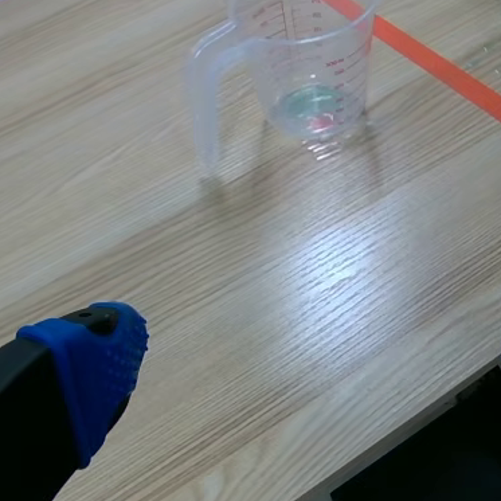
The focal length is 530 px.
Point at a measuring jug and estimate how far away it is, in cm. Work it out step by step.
Position in the image: (304, 53)
Endpoints: (188, 69), (367, 69)
Apparent span = 367 − 188 = 179 px
True span ≈ 11.3 cm
Distance = focal length × true span ÷ apparent span = 530 × 11.3 ÷ 179 = 33.5 cm
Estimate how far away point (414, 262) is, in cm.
31.1
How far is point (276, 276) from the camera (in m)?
0.320
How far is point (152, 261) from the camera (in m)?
0.339
